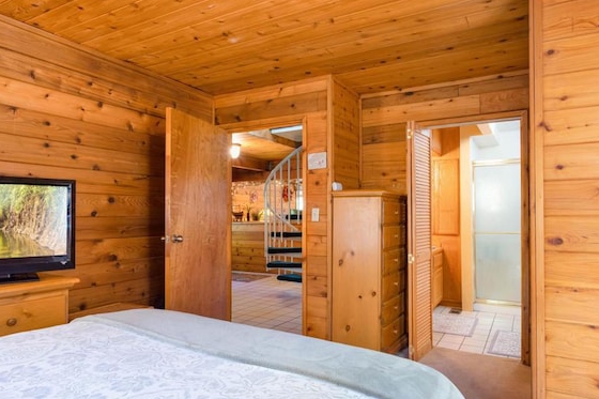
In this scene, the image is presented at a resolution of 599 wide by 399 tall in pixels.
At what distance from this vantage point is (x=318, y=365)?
3.50 feet

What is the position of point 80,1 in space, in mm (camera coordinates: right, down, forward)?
(-1196, -1082, 2224)

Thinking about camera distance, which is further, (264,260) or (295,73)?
(264,260)

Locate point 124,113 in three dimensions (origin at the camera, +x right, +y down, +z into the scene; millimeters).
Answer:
(-1321, -645, 3038)

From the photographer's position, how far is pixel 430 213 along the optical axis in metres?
3.47

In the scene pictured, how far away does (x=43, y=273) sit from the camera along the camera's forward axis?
8.10 ft

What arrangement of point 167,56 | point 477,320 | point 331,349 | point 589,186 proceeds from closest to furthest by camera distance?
point 331,349 → point 589,186 → point 167,56 → point 477,320

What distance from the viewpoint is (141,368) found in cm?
107

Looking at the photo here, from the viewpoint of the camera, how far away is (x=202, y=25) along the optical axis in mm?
2478

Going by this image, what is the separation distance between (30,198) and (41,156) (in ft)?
1.37

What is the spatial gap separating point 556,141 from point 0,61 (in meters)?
3.07

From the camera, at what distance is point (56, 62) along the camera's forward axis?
104 inches

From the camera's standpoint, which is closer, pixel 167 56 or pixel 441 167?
pixel 167 56

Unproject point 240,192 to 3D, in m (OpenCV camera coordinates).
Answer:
(-1.41, -0.17, 9.46)

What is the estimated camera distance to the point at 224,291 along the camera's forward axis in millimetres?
3543

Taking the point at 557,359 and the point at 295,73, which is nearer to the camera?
the point at 557,359

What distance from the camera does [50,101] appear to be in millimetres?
2606

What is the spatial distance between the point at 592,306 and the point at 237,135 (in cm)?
534

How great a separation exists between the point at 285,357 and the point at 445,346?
2.76 metres

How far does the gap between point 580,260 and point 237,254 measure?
6.71 meters

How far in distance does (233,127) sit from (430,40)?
6.33ft

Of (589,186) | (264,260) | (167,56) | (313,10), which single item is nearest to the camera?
(589,186)

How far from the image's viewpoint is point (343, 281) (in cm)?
310
